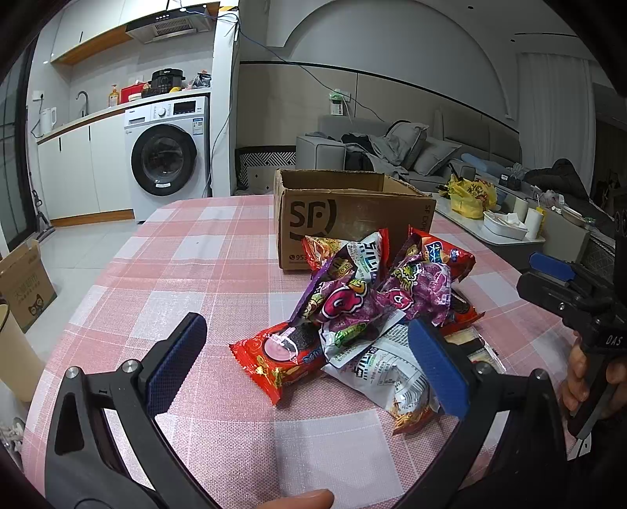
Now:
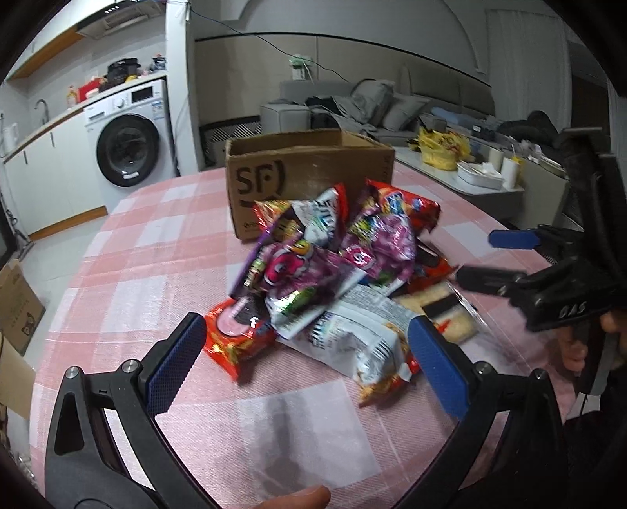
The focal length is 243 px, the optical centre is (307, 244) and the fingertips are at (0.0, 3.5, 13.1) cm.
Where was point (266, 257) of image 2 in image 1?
[324, 292]
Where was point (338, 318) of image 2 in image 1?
[383, 353]
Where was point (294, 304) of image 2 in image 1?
[346, 337]
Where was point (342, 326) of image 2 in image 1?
[387, 360]
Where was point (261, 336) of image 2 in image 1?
[307, 364]
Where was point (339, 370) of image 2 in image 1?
[374, 400]
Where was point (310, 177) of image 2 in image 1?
[358, 219]
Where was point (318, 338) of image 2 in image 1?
[363, 370]
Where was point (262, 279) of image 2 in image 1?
[319, 311]
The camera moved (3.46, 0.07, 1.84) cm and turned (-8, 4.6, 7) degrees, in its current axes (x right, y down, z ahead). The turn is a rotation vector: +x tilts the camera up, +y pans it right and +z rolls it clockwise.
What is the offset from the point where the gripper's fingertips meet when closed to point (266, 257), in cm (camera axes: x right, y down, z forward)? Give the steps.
In image 1: (324, 292)
Lens distortion: small
With the camera's turn undone = (324, 292) rotated by (8, -4.6, -7) degrees = (308, 256)
Parallax in x = 308 - 266 = 42 px
Pixels from centre = 308 - 307 = 1 px
Depth = (focal length * move right - pixels from centre * move ahead) / parallax = (243 * 3.46 - 1 * 1.84) / 42 = (840.78 - 1.84) / 42 = 838.94 / 42 = 20.0 cm
Right of the camera ≈ -3.5 cm
Down from the camera ≈ 1.2 cm
From the fingertips = (right, down, depth) - fingertips = (-3.5, 1.2, 20.0) - (0.0, 3.5, 13.1) = (-3.5, -2.3, 6.9) cm
Would the fingertips close on that exact spot? no
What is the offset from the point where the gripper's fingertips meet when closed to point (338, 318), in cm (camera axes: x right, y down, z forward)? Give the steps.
In image 1: (383, 353)
Lens distortion: too large to triangulate
Depth ≈ 18.4 cm
Right of the camera ≈ 2.4 cm
Down from the camera ≈ 5.9 cm
From the fingertips = (right, down, depth) - fingertips = (2.4, 5.9, 18.4) - (0.0, 3.5, 13.1) = (2.4, 2.4, 5.3) cm
Would the fingertips close on that exact spot? no
